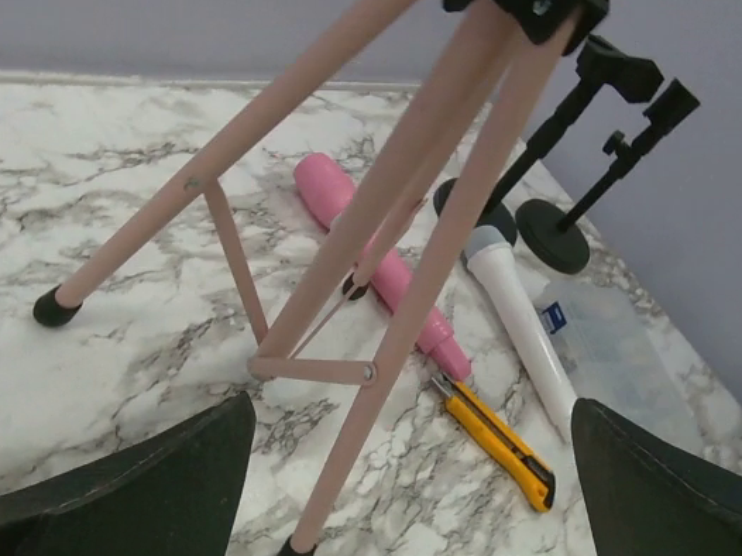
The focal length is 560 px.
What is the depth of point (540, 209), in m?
0.715
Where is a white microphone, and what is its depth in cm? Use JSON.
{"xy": [490, 253], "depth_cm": 55.4}
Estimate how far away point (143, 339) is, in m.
0.353
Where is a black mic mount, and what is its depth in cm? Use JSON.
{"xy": [552, 234], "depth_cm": 69.6}
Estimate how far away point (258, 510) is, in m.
0.336
